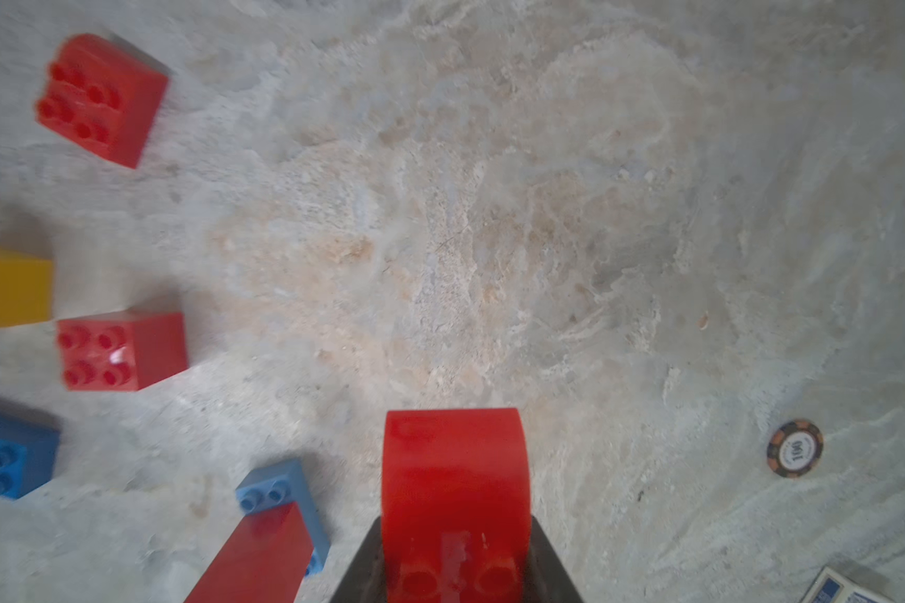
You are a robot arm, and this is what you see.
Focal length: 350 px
Query: What's the left-right and up-down distance between where the gripper is pointing and the small printed card box near <846, 600>?
1) 29 cm right; 19 cm down
2) 29 cm left; 19 cm up
3) 29 cm left; 19 cm down
4) 29 cm right; 19 cm up
Result: 1
Query: gripper has to go left to reach the poker chip near <794, 448>?
1) No
2) Yes
Result: 1
Query: How much approach distance remains between the fingertips and the poker chip near <794, 448>?
1) 4 cm
2) 7 cm
3) 2 cm
4) 13 cm
Result: 4
Query: After going 5 cm forward, am I still short of the small printed card box near <846, 600>?
1) No
2) Yes
Result: 2
